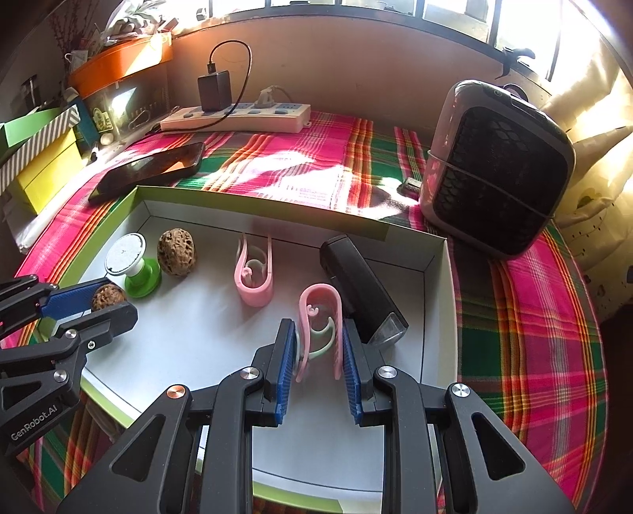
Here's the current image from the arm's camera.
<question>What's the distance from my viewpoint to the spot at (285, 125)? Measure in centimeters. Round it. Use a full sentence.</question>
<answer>Looking through the camera, the spot at (285, 125) is about 29 centimeters away.</answer>
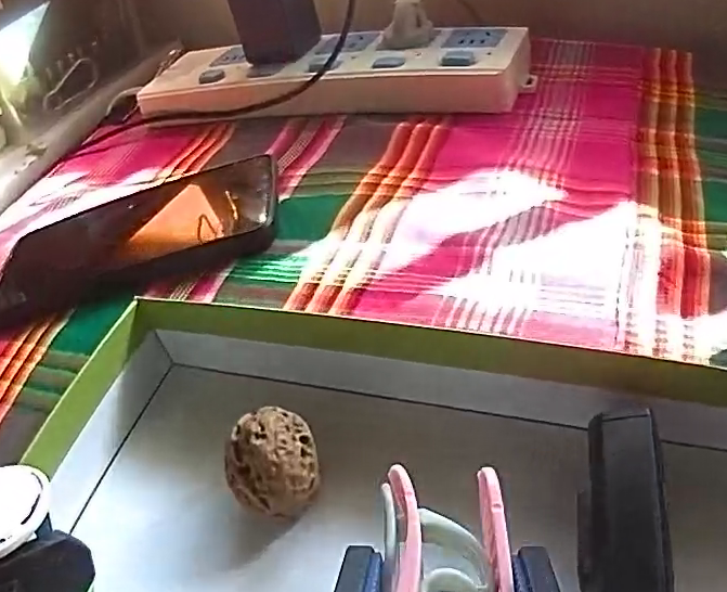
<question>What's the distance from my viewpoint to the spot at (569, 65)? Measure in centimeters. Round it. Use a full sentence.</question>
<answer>Looking through the camera, the spot at (569, 65) is about 39 centimeters away.</answer>
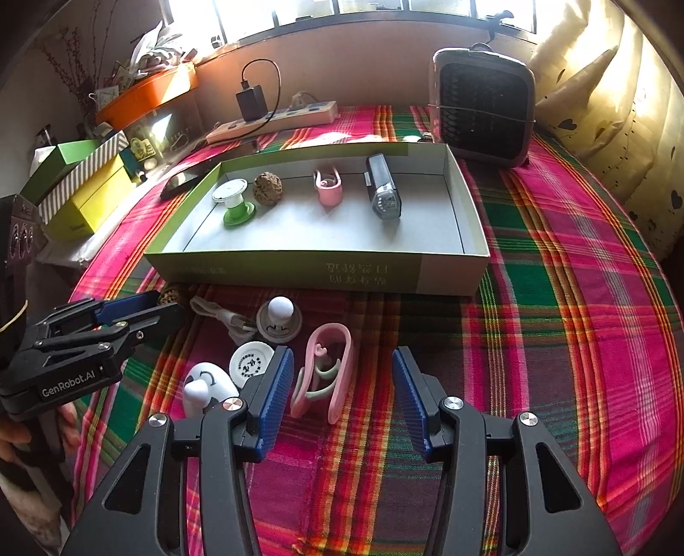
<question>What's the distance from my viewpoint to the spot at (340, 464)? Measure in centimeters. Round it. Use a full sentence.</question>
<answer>Looking through the camera, the spot at (340, 464) is about 10 centimeters away.</answer>
